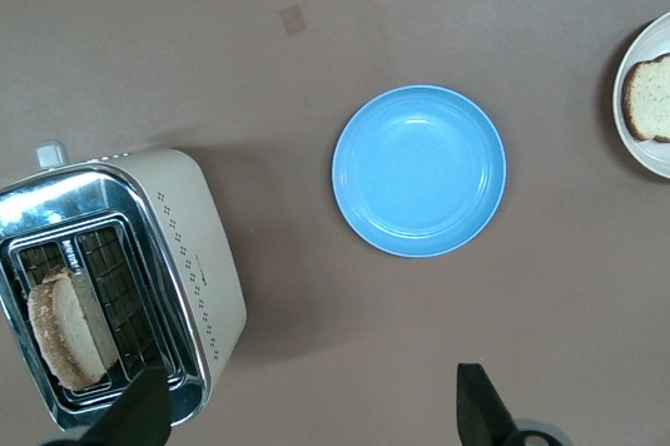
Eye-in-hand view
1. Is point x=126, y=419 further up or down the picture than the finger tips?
down
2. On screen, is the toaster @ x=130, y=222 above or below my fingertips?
above
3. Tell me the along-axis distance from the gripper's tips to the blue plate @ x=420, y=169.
409 mm
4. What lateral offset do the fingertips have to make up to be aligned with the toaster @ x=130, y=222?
left by 171 mm
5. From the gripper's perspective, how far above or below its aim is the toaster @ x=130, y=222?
up by 15 mm
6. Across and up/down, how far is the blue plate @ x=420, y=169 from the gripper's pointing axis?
right by 95 mm, up by 51 mm
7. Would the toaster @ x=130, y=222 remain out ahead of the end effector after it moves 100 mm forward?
yep
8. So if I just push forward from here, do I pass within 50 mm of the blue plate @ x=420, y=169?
nope
